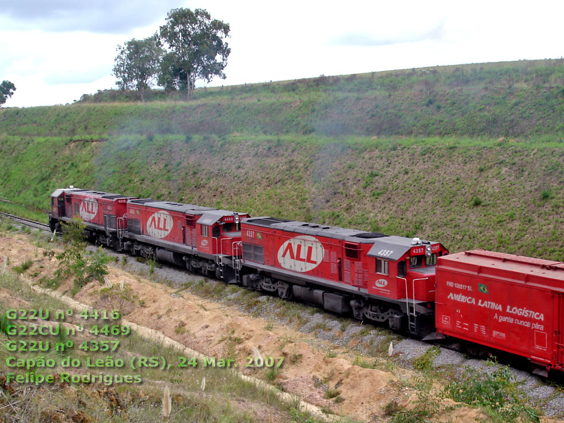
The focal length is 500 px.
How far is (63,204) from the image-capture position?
36062 mm

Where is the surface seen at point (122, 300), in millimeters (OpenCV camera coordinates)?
(-5876, 3278, 18422)

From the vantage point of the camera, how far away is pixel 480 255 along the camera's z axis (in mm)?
14680

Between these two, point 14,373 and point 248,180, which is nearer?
point 14,373

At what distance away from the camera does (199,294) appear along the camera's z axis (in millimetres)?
22828

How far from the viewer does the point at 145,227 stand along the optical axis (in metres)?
28.6

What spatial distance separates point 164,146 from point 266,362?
41530 mm

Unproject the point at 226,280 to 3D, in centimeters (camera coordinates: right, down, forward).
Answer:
(-264, 324, 2362)

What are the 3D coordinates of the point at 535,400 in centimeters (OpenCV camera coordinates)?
(591, 440, 1166)

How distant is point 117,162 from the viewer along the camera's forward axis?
52.8 metres

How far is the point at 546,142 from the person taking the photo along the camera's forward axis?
95.5ft

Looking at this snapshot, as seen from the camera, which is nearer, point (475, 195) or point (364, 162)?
point (475, 195)

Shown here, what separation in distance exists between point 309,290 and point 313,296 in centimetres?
27

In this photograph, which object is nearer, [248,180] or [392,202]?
[392,202]

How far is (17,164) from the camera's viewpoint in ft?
204

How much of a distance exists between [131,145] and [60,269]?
114ft

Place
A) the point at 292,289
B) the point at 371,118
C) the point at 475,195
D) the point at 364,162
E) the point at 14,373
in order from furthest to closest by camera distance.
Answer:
1. the point at 371,118
2. the point at 364,162
3. the point at 475,195
4. the point at 292,289
5. the point at 14,373

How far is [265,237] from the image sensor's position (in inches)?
840

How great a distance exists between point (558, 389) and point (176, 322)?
10935 mm

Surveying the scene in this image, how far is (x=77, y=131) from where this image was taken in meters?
68.7

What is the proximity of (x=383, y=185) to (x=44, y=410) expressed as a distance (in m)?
27.4

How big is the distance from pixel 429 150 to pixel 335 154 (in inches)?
290

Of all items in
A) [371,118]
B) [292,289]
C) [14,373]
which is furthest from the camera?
[371,118]
